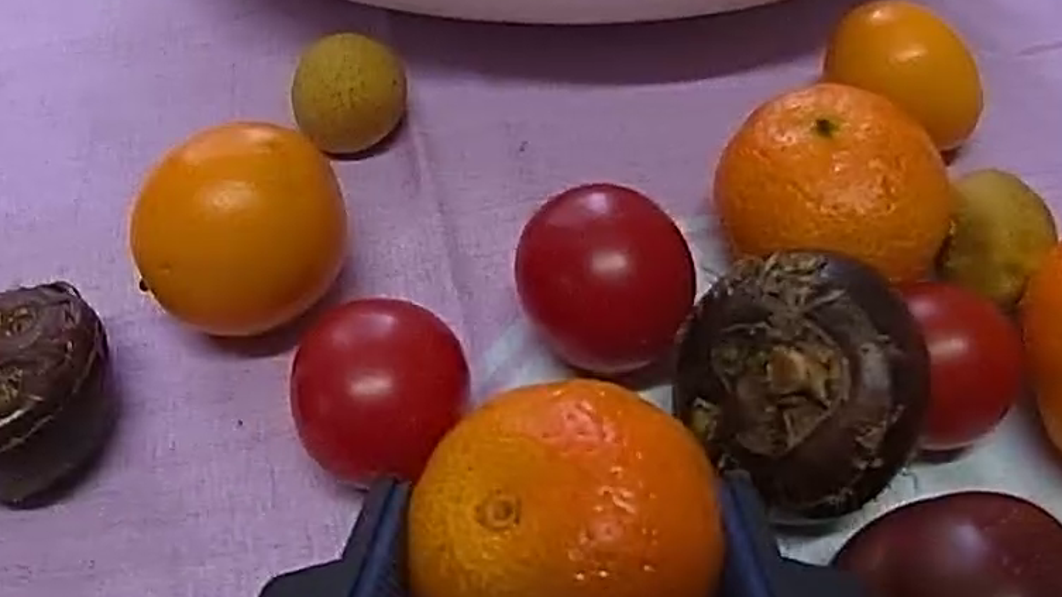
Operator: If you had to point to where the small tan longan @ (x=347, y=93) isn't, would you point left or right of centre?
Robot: right
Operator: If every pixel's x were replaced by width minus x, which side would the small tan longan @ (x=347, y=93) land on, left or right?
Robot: right
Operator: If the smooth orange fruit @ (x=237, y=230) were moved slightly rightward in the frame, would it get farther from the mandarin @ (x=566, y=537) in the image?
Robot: no
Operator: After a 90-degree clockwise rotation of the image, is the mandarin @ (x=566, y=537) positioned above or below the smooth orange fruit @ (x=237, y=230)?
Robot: below
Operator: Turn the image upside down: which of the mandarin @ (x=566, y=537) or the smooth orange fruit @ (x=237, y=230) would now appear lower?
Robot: the smooth orange fruit
